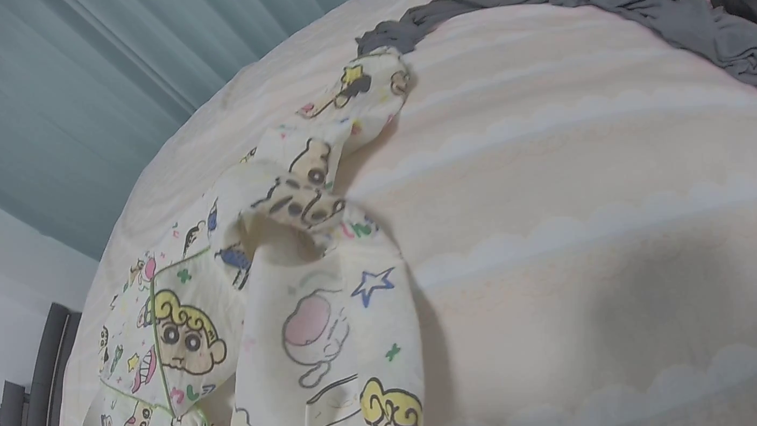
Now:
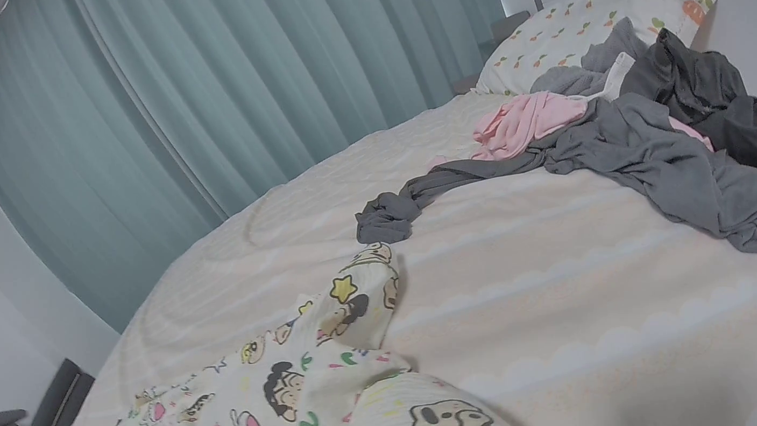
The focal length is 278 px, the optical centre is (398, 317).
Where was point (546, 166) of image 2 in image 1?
[552, 1]
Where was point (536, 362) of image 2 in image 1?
[561, 111]
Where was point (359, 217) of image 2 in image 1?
[359, 41]
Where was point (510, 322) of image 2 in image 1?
[531, 90]
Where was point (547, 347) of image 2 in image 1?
[570, 102]
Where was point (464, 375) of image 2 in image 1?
[491, 124]
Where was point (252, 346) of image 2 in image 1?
[255, 154]
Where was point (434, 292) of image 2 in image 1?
[448, 80]
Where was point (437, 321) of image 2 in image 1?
[456, 96]
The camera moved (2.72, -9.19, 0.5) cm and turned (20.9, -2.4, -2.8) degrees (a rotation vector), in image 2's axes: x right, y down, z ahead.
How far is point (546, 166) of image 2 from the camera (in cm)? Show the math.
Match in image 1: (552, 1)
Lens distortion: too large to triangulate
Depth by eye ≈ 29.0 cm
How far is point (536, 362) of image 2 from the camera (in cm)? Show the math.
Match in image 1: (561, 111)
Lens distortion: too large to triangulate
Depth by eye ≈ 15.4 cm
